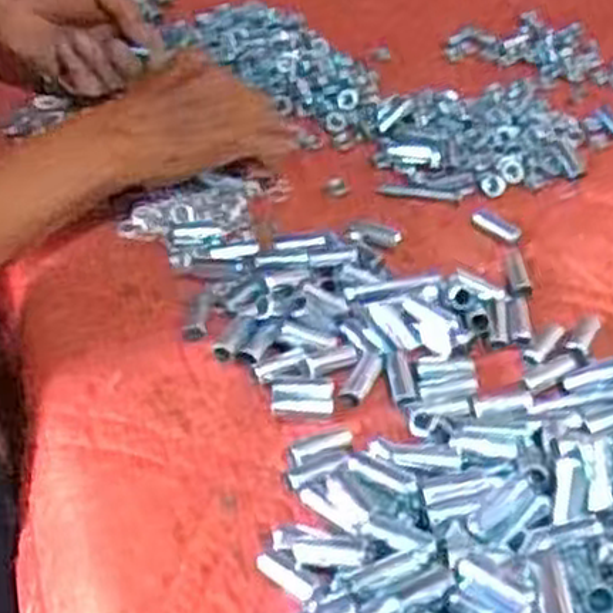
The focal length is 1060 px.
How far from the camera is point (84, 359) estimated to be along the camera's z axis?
60.0 cm

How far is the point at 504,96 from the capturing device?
0.838 metres

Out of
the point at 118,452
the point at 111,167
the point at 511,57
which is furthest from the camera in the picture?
the point at 511,57

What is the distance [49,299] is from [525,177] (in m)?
0.349

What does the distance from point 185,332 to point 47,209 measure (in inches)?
4.19

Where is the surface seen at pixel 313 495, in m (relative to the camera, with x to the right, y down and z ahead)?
(0.003, 0.093, 0.537)

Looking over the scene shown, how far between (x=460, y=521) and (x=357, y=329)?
0.153 meters

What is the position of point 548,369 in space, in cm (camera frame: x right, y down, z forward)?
(13.7, 3.5, 60.9)

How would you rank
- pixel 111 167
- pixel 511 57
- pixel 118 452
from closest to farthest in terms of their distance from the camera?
pixel 118 452 → pixel 111 167 → pixel 511 57

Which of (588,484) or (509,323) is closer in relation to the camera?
(588,484)

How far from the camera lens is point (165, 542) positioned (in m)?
0.518

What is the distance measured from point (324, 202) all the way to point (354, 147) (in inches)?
2.76

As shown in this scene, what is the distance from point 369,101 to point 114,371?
338 mm

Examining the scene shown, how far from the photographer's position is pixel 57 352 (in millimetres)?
610

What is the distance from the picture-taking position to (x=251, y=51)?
86.2cm

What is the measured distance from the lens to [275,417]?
1.897 feet

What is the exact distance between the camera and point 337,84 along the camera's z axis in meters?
0.831

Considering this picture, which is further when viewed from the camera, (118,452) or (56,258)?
(56,258)

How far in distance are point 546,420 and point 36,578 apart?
28.0 centimetres

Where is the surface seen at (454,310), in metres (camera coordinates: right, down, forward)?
(0.087, 0.002, 0.631)

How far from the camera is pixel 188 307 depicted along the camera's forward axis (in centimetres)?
64.2

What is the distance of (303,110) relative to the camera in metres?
0.824
